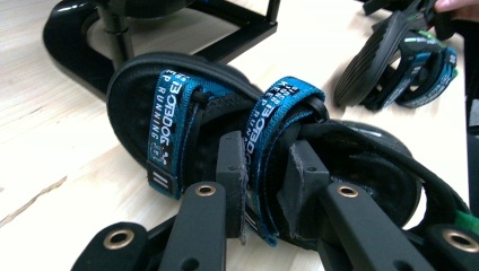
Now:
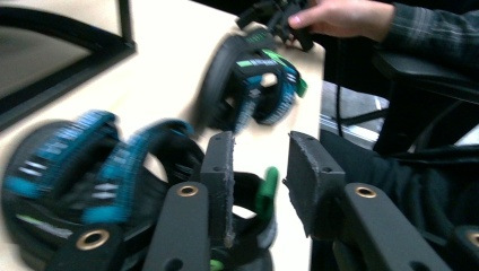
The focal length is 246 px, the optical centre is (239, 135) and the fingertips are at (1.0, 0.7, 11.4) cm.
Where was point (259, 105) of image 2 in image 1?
[409, 86]
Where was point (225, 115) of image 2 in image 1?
[374, 92]
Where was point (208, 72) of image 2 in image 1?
[377, 44]
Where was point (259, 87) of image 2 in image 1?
[422, 65]
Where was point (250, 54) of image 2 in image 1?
[412, 32]
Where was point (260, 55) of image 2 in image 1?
[420, 35]
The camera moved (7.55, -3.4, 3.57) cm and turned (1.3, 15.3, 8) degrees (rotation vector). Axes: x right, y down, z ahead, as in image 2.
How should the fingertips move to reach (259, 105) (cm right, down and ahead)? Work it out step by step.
In image 1: (409, 86)
Lens distortion: small
With the camera's turn undone = (409, 86) rotated by (-1.3, -15.3, -8) degrees = (318, 82)
Parallax in x = 318 - 259 = 59 px
Pixels from centre = 318 - 239 = 79 px
Depth = (focal length × move right - pixels from centre × move ahead) / parallax = (246 × 7.55 - 79 × 3.57) / 59 = (1857.3 - 282.03) / 59 = 1575.27 / 59 = 26.7 cm
Right of the camera = (x - centre x) × depth / focal length = (259 - 239) × 26.7 / 246 = 2.2 cm
Down from the camera = (y - centre y) × depth / focal length = (105 - 135) × 26.7 / 246 = -3.3 cm
Offset = (right, down, depth) - fingertips = (2.2, -3.3, 26.7) - (1.0, 0.7, 11.4) = (1.2, -4.0, 15.3) cm
Between the fingers? no
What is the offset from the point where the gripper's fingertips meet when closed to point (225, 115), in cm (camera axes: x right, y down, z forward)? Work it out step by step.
In image 1: (374, 92)
Lens distortion: small
With the camera's turn undone = (374, 92) rotated by (-1.3, -15.3, -8) degrees = (292, 89)
Parallax in x = 292 - 225 = 67 px
Pixels from centre = 292 - 239 = 53 px
Depth = (focal length × move right - pixels from centre × move ahead) / parallax = (246 × 7.55 - 53 × 3.57) / 67 = (1857.3 - 189.21) / 67 = 1668.09 / 67 = 24.9 cm
Right of the camera = (x - centre x) × depth / focal length = (225 - 239) × 24.9 / 246 = -1.4 cm
Down from the camera = (y - centre y) × depth / focal length = (115 - 135) × 24.9 / 246 = -2.0 cm
Offset = (right, down, depth) - fingertips = (-1.4, -2.0, 24.9) - (1.0, 0.7, 11.4) = (-2.4, -2.7, 13.5) cm
Between the fingers? no
